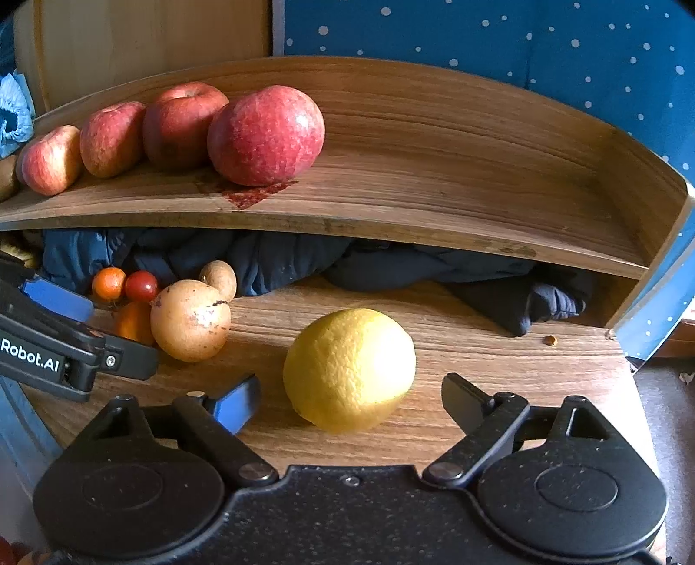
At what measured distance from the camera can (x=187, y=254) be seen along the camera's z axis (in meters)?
0.196

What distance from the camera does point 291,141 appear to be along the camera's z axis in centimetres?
15.1

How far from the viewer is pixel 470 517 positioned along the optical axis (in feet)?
0.141

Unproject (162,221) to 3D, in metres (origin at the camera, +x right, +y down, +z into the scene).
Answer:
(-0.114, -0.047, 0.168)

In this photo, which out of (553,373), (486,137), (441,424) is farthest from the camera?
(486,137)

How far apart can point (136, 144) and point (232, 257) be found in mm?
122

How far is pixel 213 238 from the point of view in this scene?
0.192 metres

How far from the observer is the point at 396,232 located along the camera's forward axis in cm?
16.5

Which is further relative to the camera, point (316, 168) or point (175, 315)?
point (316, 168)

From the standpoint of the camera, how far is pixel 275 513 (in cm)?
4.5

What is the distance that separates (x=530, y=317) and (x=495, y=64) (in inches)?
7.45

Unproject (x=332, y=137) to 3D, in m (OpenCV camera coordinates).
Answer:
(-0.014, -0.121, 0.222)

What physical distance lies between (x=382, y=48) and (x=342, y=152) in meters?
0.087

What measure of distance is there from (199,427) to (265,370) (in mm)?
103

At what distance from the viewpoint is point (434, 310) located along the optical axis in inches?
8.23

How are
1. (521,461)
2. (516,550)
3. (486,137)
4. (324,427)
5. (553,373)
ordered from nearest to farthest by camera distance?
(516,550) < (521,461) < (324,427) < (553,373) < (486,137)

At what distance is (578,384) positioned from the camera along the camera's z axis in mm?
172

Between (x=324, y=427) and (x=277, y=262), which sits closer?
(x=324, y=427)

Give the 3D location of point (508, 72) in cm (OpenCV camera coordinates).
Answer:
(12.1, -17.3, 18.2)

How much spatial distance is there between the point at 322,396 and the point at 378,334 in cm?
3.4

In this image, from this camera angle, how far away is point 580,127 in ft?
0.616

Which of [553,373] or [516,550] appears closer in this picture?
[516,550]

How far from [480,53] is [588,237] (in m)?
0.152
